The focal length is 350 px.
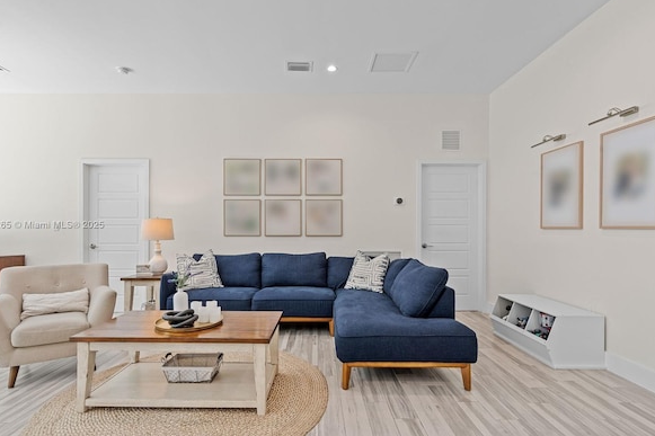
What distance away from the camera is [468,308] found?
493 cm

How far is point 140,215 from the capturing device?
4.77m

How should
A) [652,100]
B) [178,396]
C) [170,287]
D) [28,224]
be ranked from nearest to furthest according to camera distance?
[178,396], [652,100], [170,287], [28,224]

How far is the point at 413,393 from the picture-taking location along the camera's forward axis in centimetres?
243

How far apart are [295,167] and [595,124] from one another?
10.6 feet

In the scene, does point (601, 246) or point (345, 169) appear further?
point (345, 169)

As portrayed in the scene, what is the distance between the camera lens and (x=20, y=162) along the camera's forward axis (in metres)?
4.63

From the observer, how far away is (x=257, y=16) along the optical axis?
3071mm

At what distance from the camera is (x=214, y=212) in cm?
478

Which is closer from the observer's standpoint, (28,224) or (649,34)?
(649,34)

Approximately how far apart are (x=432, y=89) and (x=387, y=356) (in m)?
3.63

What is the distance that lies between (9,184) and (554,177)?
21.6ft

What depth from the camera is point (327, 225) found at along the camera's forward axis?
15.8ft

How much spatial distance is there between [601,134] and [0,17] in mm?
5233

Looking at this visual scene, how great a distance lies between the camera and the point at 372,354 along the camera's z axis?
2474 millimetres

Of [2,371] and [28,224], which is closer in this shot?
[2,371]

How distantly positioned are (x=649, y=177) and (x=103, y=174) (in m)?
5.90

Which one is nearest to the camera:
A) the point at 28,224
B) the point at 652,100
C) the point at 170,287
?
the point at 652,100

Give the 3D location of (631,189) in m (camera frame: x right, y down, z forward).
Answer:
(2.29, -0.21, 2.70)

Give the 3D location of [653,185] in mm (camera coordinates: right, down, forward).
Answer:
(2300, -229, 2542)

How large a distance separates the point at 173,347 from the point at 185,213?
9.87ft

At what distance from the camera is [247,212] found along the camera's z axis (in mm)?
4781

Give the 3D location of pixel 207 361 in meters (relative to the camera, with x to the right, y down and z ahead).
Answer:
(-0.85, 1.02, 2.45)
